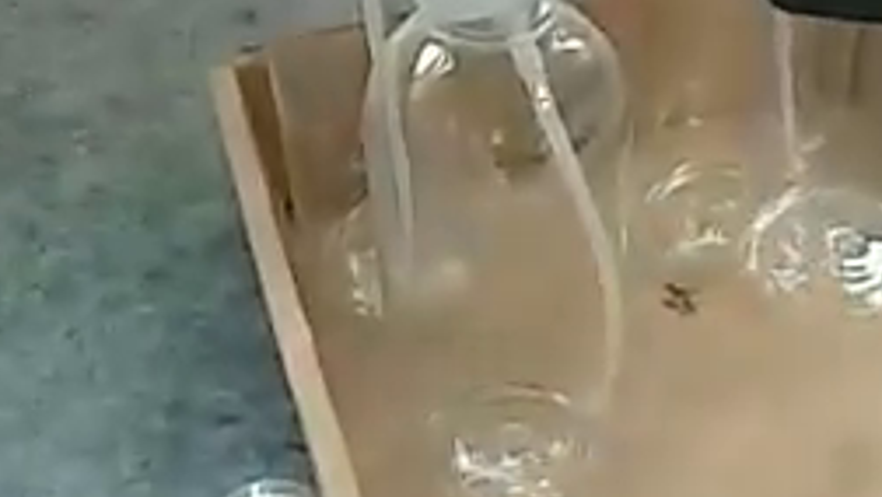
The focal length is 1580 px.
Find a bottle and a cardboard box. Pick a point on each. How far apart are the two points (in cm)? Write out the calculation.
Bottle: pixel (502, 85), depth ≈ 22.6 cm
Cardboard box: pixel (831, 488), depth ≈ 28.9 cm
Gap in the image plane ≈ 8.7 cm
Depth gap = 28.9 − 22.6 = 6.3 cm
Distance = √(gap in the image plane² + depth gap²) = √(8.7² + 6.3²) = 10.7 cm
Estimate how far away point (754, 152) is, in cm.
34.8
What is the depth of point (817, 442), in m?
0.296
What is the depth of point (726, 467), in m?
0.294
